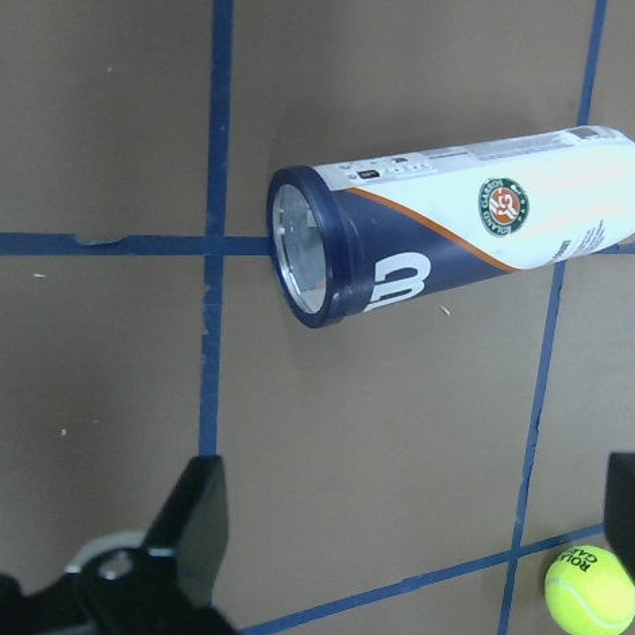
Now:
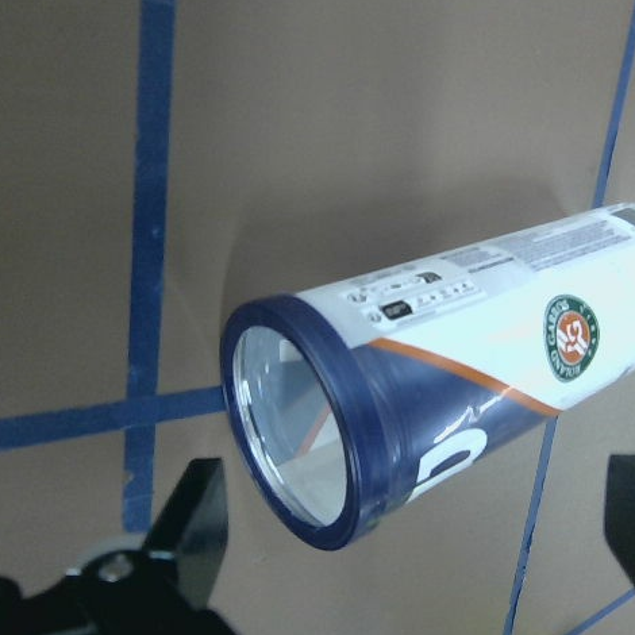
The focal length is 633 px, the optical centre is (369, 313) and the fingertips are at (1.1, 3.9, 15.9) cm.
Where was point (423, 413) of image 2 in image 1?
[378, 235]
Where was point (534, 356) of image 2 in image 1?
[469, 213]
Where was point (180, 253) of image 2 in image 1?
[240, 144]
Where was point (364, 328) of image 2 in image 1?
[343, 181]
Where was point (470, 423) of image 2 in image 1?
[414, 248]
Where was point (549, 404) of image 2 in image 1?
[486, 252]
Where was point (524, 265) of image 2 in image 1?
[474, 157]
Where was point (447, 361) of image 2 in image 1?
[398, 206]
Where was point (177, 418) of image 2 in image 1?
[239, 254]
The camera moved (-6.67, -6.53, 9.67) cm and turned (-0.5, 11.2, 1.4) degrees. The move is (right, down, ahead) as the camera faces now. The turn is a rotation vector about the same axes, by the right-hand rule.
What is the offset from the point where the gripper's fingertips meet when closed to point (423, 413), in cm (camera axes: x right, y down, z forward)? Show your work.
Same point in image 1: (378, 235)
Lens distortion: small
Without the rotation = (378, 235) rotated by (0.5, -11.2, -1.4) degrees = (251, 229)
Shift in y = 229 − 413 = -184 px
Pixels from centre = 229 − 313 = -84 px
Depth = (focal length × move down − pixels from centre × move ahead) / shift = (633 × (-6.53) − (-84) × 9.67) / (-184) = (-4133.49 − (-812.28)) / (-184) = -3321.21 / (-184) = 18.1 cm
Right of the camera = (x − centre x) × depth / focal length = (423 − 369) × 18.1 / 633 = 1.5 cm
Down from the camera = (y − centre y) × depth / focal length = (413 − 313) × 18.1 / 633 = 2.9 cm
From the fingertips = (right, down, depth) − fingertips = (1.5, 2.9, 18.1) − (1.1, 3.9, 15.9) = (0.4, -1.0, 2.2) cm
If I closed now, would that point be between the fingertips? no
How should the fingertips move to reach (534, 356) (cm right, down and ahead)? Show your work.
Same point in image 1: (469, 213)
Lens distortion: small
Without the rotation = (469, 213) rotated by (0.5, -11.2, -1.4) degrees = (342, 208)
Shift in x = 342 − 534 = -192 px
Pixels from centre = 342 − 369 = -27 px
Depth = (focal length × move right − pixels from centre × move ahead) / shift = (633 × (-6.67) − (-27) × 9.67) / (-192) = (-4222.11 − (-261.09)) / (-192) = -3961.02 / (-192) = 20.6 cm
Right of the camera = (x − centre x) × depth / focal length = (534 − 369) × 20.6 / 633 = 5.4 cm
Down from the camera = (y − centre y) × depth / focal length = (356 − 313) × 20.6 / 633 = 1.4 cm
From the fingertips = (right, down, depth) − fingertips = (5.4, 1.4, 20.6) − (1.1, 3.9, 15.9) = (4.3, -2.5, 4.7) cm
If I closed now, would that point be between the fingertips? no
